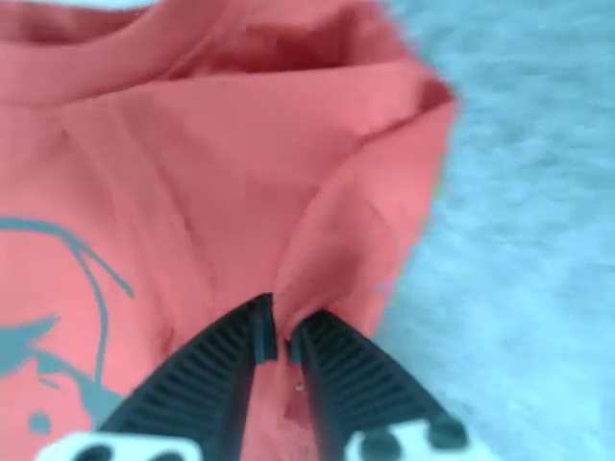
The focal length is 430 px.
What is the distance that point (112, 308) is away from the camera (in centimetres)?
14.9

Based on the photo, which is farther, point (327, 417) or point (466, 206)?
point (466, 206)

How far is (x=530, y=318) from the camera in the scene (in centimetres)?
15.2

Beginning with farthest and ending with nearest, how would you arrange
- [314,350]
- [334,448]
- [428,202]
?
[428,202], [314,350], [334,448]

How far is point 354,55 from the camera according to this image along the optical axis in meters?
0.121

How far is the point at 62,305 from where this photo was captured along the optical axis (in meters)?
0.150

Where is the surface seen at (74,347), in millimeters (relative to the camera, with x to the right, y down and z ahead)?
(-82, 41, 154)

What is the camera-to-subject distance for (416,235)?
14.1 cm

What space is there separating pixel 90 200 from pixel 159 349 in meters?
0.056

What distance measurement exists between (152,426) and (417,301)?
0.331 feet

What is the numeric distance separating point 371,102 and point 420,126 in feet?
0.052

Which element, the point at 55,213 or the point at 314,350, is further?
the point at 55,213

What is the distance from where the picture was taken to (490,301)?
15.1 cm

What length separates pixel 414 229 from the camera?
0.456ft

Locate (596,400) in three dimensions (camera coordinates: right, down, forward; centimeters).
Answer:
(10.7, 6.2, 16.0)

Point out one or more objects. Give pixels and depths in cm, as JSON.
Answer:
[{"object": "red shirt", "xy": [193, 173], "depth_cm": 13.5}]

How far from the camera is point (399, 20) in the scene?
12.5cm

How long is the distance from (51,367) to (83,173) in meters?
0.073
